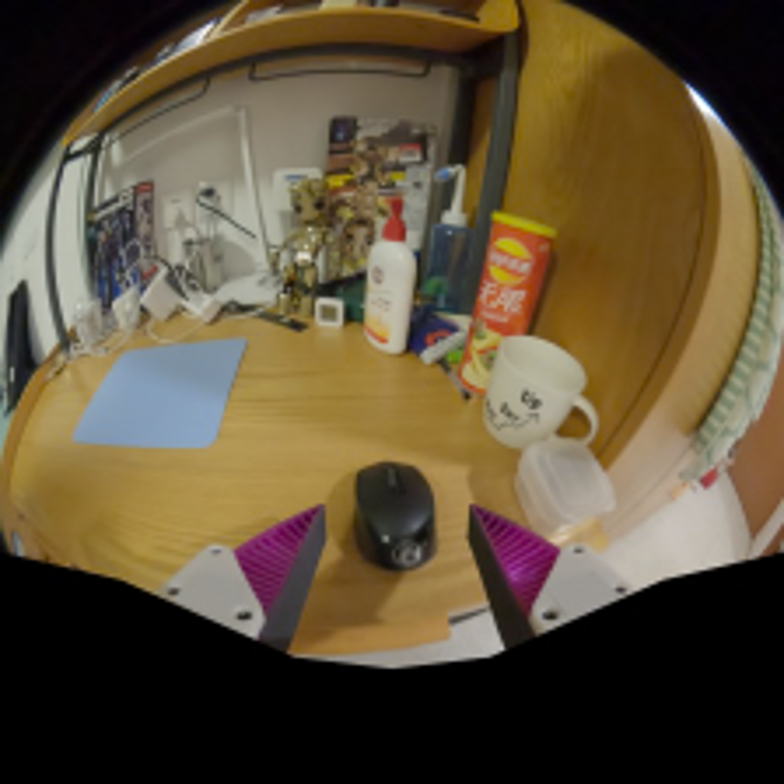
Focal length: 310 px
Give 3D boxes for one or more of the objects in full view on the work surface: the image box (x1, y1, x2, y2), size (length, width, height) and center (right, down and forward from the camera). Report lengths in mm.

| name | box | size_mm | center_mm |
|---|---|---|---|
| black computer mouse | [354, 462, 438, 570] | [85, 55, 39] | [2, 94, 216] |
| clear plastic container | [514, 438, 616, 536] | [84, 82, 46] | [148, 90, 233] |

